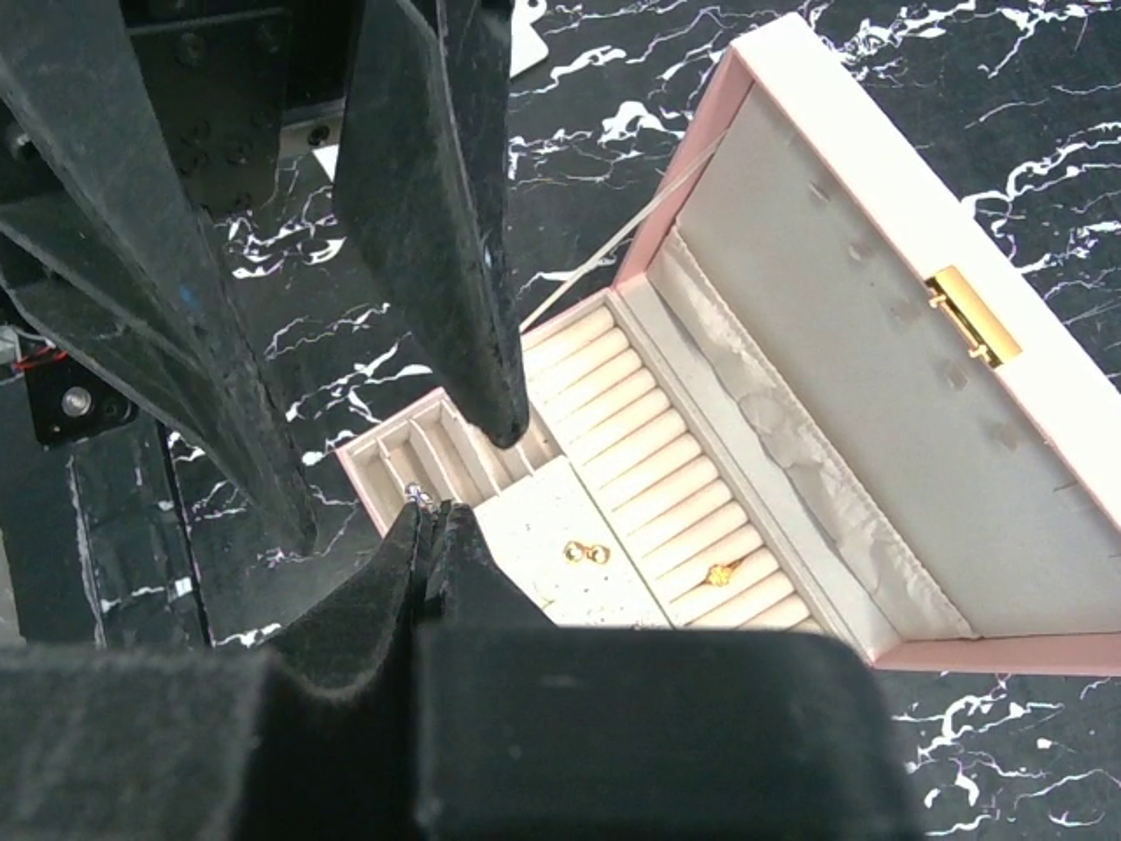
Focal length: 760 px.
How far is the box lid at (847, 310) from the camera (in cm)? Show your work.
Physical size ~ 22.5 cm
Endpoints: (692, 128), (1120, 630)
Size in pixels = sqrt((1120 - 692)**2 + (630 - 128)**2) = 660 px
Distance = focal length * physical size / size in pixels = 760 * 22.5 / 660 = 25.9 cm
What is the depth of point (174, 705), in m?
0.032
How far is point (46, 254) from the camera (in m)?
0.130
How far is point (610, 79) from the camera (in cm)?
51.2
